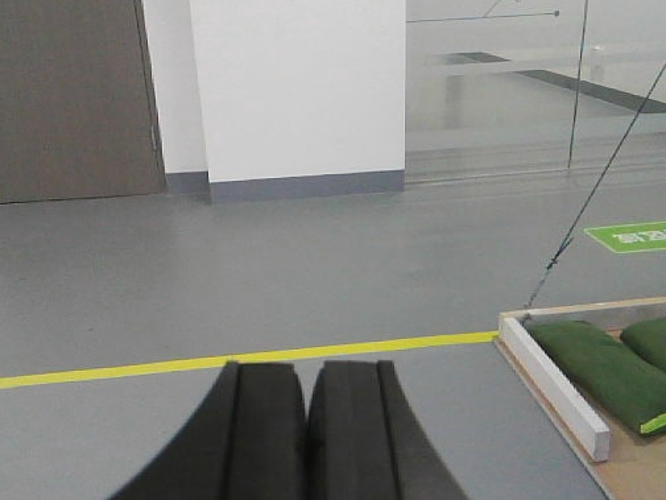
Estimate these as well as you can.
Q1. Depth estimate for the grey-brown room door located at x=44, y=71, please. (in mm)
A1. Somewhere near 3013 mm.

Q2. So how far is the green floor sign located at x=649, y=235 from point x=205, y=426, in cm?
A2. 276.2 cm

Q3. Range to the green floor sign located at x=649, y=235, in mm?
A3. I'd estimate 2571 mm.

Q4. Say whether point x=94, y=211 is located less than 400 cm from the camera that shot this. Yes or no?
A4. Yes

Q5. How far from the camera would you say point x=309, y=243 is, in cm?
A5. I'd estimate 260.3 cm.

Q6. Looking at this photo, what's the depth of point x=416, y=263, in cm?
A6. It's roughly 238.8 cm from the lens.

